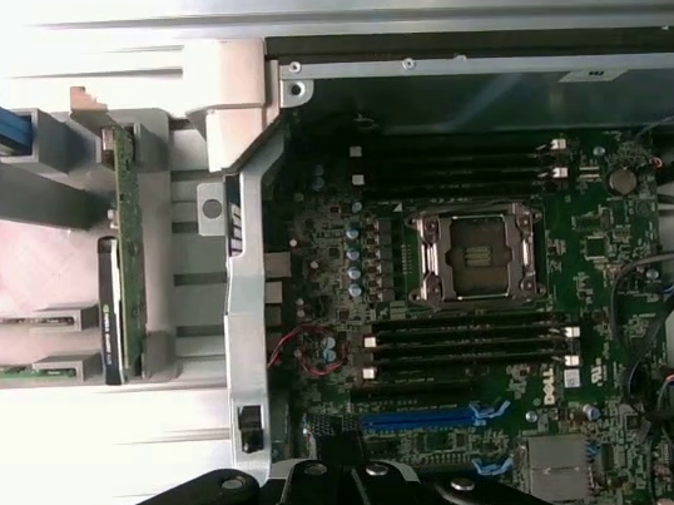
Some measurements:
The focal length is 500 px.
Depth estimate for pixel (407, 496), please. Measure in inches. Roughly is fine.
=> Its depth is about 4 in.
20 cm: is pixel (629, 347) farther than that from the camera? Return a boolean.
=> True
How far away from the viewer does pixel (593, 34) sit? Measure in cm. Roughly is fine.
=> Depth: 22 cm.
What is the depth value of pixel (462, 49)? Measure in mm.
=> It's roughly 220 mm from the lens.
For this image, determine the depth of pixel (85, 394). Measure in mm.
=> 364 mm.
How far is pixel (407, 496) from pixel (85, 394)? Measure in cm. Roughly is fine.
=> Close to 34 cm.
